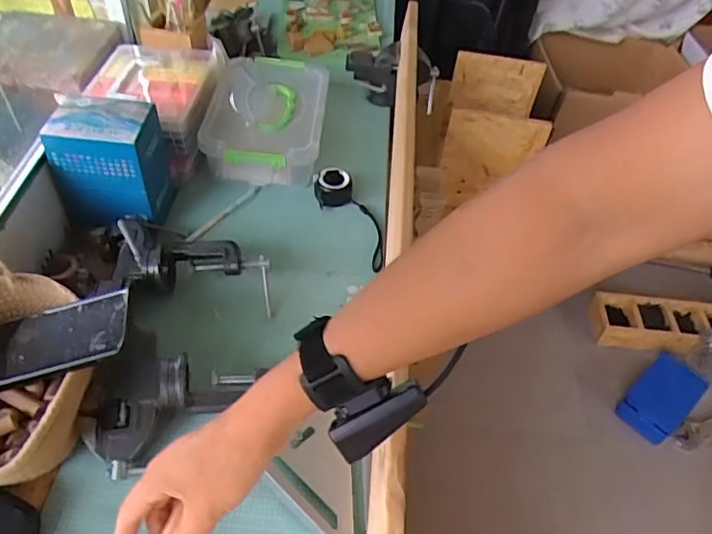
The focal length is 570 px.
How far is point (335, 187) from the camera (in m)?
0.789
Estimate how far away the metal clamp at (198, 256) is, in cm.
68.9
